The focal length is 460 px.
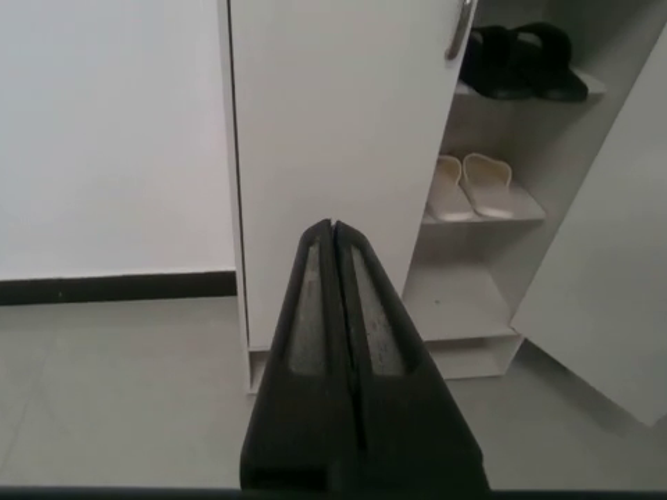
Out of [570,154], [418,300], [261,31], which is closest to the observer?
[261,31]

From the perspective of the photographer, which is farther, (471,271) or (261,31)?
(471,271)

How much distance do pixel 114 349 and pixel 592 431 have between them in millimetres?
916

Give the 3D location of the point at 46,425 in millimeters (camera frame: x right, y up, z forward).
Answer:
(-503, -308, 746)

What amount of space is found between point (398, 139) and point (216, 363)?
574 millimetres

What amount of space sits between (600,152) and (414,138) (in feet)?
0.866

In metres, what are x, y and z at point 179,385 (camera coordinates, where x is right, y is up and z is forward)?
(-0.290, -0.254, 0.829)

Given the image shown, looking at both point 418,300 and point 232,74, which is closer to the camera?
point 232,74

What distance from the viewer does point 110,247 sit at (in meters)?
0.874

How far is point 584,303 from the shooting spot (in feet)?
2.328

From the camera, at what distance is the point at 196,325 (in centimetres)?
92.3

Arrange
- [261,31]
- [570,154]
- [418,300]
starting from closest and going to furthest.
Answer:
[261,31] → [570,154] → [418,300]

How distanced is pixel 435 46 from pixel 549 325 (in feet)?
1.689

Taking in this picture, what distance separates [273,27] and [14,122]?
0.541 metres

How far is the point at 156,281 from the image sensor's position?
0.938 meters

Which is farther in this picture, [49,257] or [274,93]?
[49,257]

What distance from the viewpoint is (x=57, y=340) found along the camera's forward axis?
869 millimetres

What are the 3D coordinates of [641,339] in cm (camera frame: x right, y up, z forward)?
(42.8, -12.6, 66.6)

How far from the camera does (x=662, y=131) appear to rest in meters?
0.559

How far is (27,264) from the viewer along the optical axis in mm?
864

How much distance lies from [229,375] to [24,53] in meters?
0.632

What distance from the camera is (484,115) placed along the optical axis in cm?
83.6

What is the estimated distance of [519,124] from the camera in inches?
31.97
